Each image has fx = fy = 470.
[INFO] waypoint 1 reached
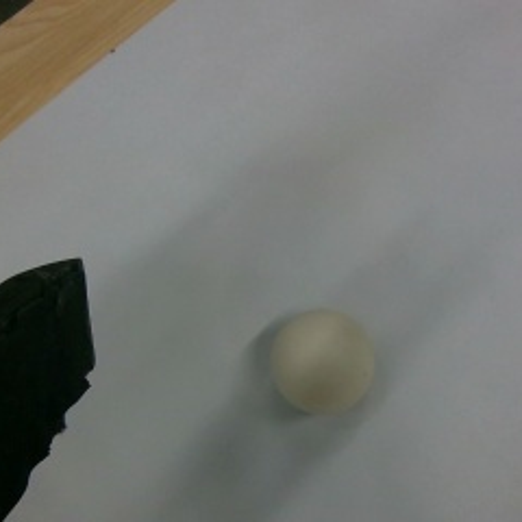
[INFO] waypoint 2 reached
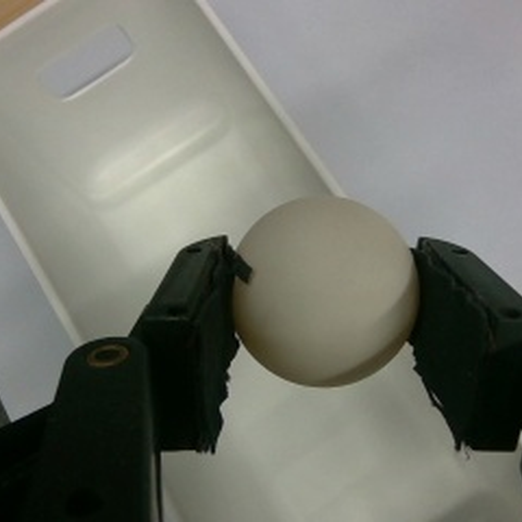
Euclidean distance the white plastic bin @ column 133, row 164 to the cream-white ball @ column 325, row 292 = 192 mm
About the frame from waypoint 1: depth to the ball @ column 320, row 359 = 169 mm
